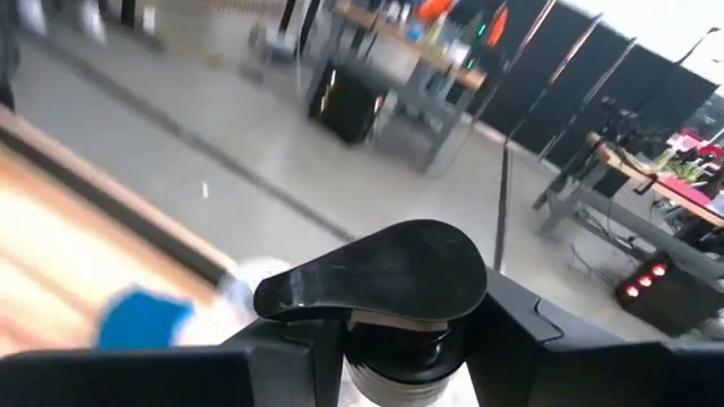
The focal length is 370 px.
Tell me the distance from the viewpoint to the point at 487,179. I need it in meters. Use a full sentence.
The camera is separated from the point at 487,179 by 3.684 meters.
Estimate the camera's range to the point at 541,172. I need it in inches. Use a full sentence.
The depth of the point at 541,172 is 183.7 inches.
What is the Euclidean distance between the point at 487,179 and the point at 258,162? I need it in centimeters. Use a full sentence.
The direct distance between the point at 487,179 and the point at 258,162 works out to 237.7 centimeters.
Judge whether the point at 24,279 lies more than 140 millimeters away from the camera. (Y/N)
Y.
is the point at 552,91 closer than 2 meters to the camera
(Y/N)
N.
